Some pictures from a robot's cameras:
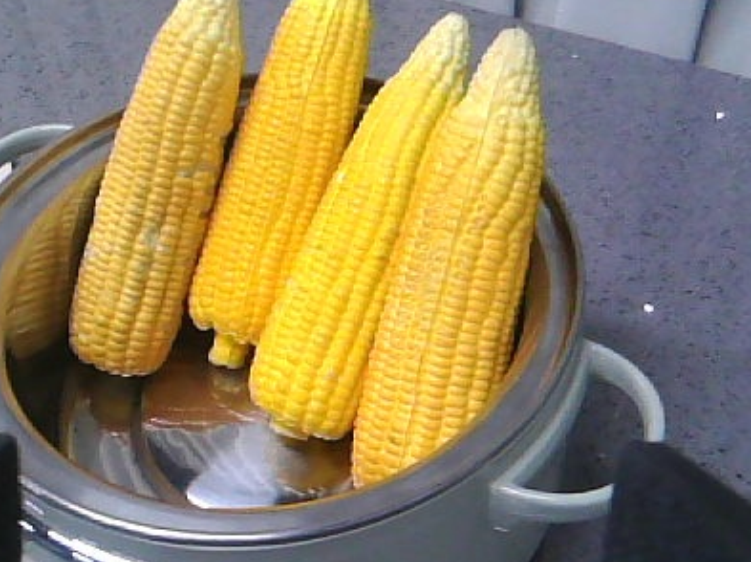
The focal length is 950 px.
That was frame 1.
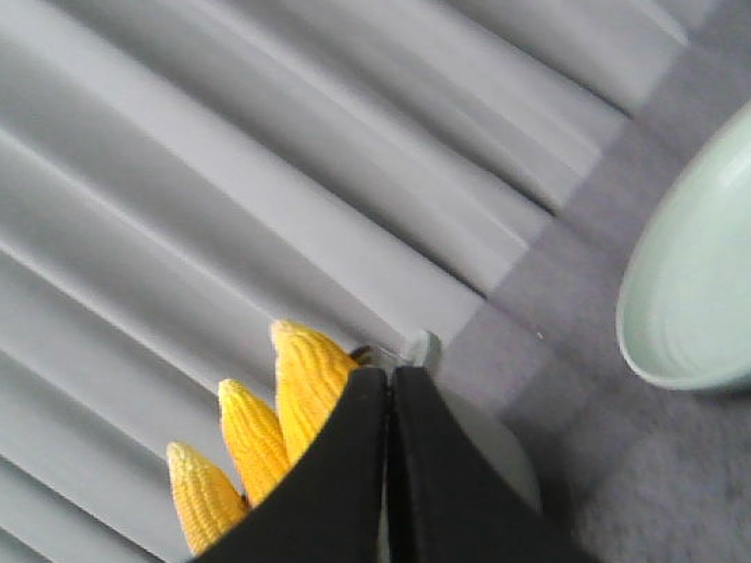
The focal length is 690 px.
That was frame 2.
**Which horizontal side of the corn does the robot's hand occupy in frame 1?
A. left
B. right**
B. right

